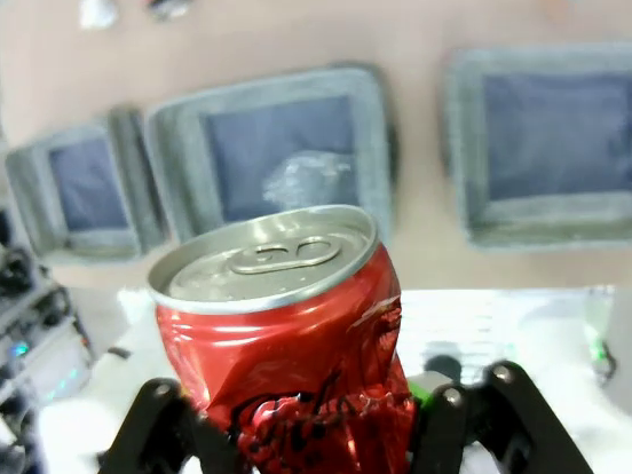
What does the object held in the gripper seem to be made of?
Thin metal, probably aluminum
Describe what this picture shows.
A black gripper holds a crumpled red can in front of a light surface with three gray bins, one of which has a clear, crinkled item in it.
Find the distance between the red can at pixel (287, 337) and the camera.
around 99 millimeters
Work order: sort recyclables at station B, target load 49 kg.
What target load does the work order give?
The work order gives a target load of 49 kg.
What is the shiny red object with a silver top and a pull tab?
A drink can
